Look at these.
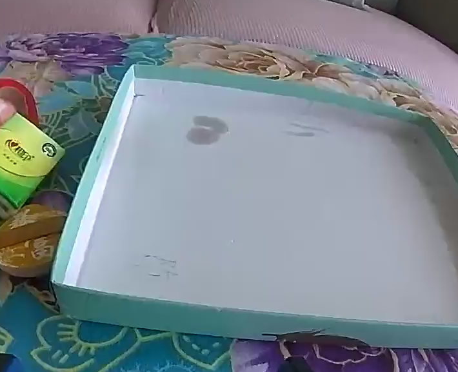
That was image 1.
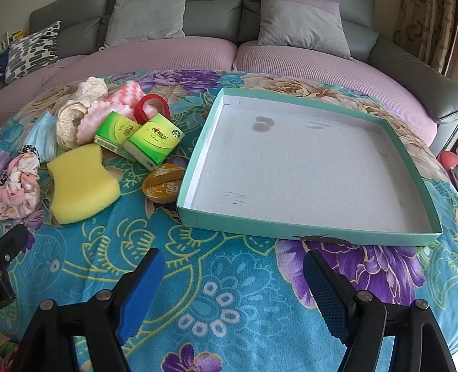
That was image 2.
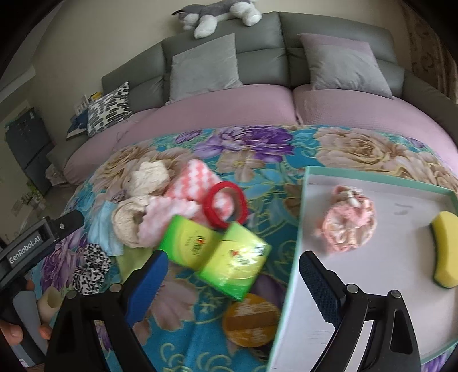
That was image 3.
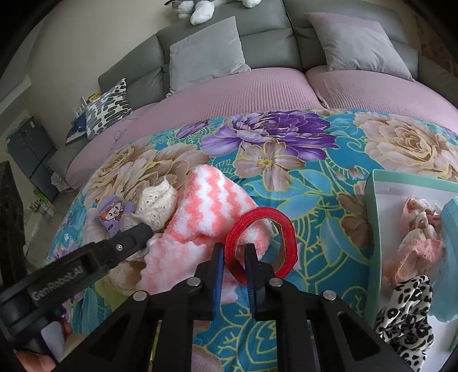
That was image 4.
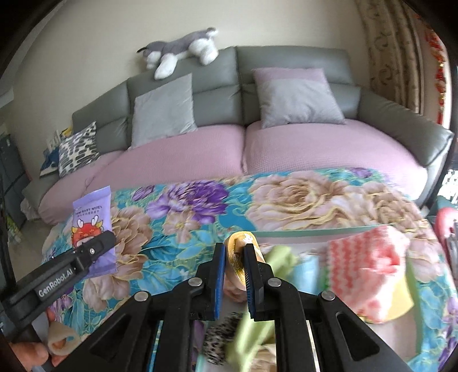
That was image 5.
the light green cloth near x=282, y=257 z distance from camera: 20 cm
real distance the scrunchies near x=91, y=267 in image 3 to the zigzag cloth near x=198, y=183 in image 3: 19 cm
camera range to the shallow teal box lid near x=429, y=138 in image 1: 36 cm
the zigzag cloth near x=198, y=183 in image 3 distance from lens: 21 cm
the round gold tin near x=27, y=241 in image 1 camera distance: 19 cm
